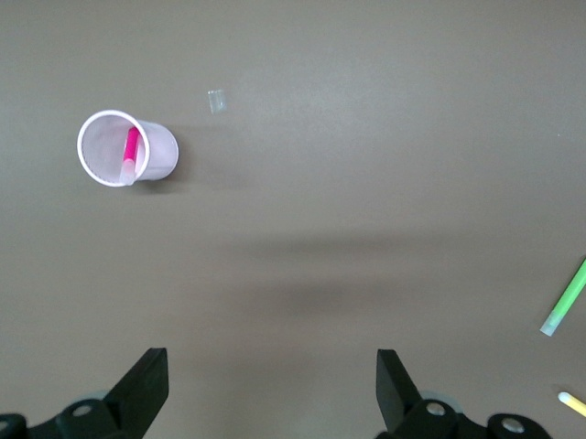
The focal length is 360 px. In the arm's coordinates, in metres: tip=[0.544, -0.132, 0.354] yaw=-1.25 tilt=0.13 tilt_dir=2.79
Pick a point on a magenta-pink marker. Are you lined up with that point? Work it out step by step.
Magenta-pink marker: pixel (129, 160)
Where the gripper would land: (308, 219)
Gap right in the image ≈ -0.215 m
Gap up in the image ≈ 0.091 m
Image right, in the arm's axes = (cos(yaw), sin(yaw)) = (cos(-1.25), sin(-1.25)) = (0.315, -0.949)
Image up, in the arm's axes = (-sin(yaw), cos(yaw)) = (0.949, 0.315)
Move = gap right × image right + gap up × image up = -0.215 × (0.315, -0.949) + 0.091 × (0.949, 0.315) = (0.019, 0.233) m
Target = tip + move = (0.544, -0.132) + (0.019, 0.233) = (0.563, 0.101) m
Length of the move = √(0.019² + 0.233²) = 0.234 m
Lined up (within 0.02 m)? 0.234 ≥ 0.02, so no
